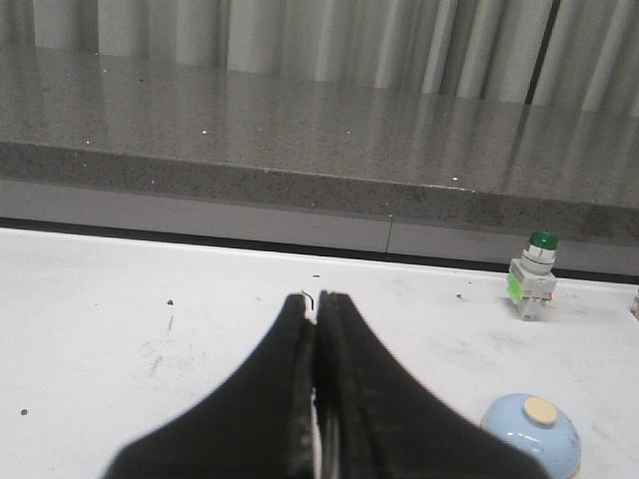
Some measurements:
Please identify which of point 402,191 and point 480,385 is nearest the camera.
Point 480,385

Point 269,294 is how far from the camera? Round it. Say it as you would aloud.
Forty-six centimetres

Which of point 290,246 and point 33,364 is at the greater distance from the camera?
Point 290,246

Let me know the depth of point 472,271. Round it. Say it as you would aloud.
Fifty-five centimetres

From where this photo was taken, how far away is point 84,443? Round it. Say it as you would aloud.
Twenty-nine centimetres

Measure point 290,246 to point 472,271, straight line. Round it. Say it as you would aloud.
Twenty-one centimetres

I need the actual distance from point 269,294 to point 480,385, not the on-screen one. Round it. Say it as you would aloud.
Twenty centimetres

